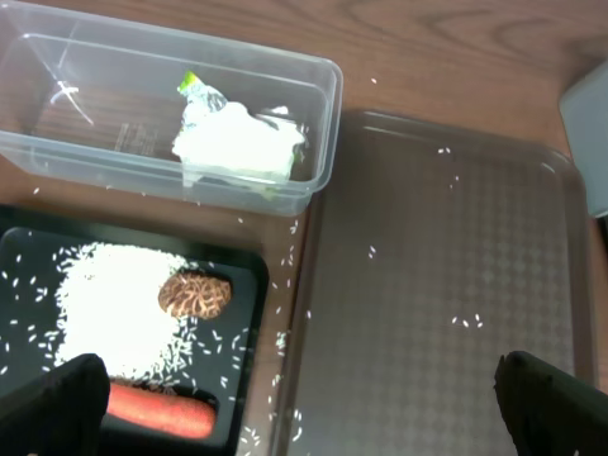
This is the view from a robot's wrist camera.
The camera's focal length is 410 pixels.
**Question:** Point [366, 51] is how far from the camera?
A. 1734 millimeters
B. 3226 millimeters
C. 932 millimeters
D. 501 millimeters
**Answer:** D. 501 millimeters

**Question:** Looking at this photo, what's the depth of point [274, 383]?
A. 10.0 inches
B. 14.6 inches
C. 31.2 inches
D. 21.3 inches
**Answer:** B. 14.6 inches

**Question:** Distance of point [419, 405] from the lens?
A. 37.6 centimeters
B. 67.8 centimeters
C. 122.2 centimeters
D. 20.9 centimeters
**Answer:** A. 37.6 centimeters

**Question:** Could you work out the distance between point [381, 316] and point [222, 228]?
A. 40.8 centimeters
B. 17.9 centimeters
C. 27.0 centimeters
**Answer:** B. 17.9 centimeters

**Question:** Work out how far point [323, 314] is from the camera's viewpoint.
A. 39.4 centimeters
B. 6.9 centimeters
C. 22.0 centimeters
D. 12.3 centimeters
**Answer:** A. 39.4 centimeters

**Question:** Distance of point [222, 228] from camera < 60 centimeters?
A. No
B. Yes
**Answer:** B. Yes

